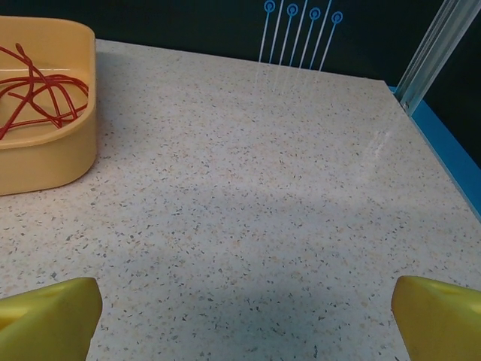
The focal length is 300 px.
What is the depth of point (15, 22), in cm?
34.5
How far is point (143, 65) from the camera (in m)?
0.45
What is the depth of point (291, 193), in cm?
30.0
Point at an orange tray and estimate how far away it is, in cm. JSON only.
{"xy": [68, 150], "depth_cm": 23.4}
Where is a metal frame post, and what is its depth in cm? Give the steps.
Pixel: (437, 53)
Edges: (420, 42), (447, 59)
Size in pixels = sqrt((447 - 420)^2 + (59 - 42)^2) = 32 px
Real size: about 5.1 cm
Distance from the camera = focal length * real size / size in pixels = 300 * 5.1 / 32 = 47.8 cm
